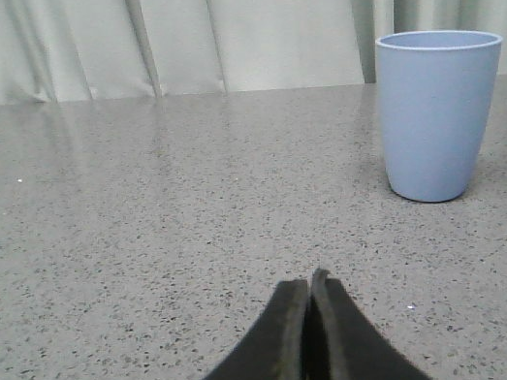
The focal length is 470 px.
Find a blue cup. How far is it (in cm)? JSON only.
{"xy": [435, 76], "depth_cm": 27.8}
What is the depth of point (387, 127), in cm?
32.1
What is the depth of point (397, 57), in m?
0.286
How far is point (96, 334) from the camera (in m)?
0.225
